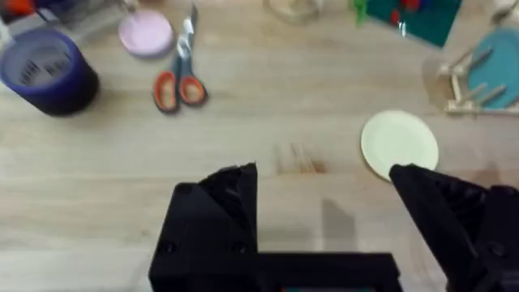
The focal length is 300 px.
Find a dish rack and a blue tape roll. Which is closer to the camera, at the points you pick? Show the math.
Dish rack: pixel (469, 85), depth ≈ 47.7 cm
Blue tape roll: pixel (45, 69), depth ≈ 41.0 cm
Compare the depths: 41.0 < 47.7
Answer: blue tape roll
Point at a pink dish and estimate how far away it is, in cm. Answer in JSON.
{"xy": [146, 34], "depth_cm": 47.8}
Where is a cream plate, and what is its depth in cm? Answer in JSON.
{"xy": [399, 143], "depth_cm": 44.5}
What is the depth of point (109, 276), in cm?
36.5
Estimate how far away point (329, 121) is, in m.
0.452
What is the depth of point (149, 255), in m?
0.375
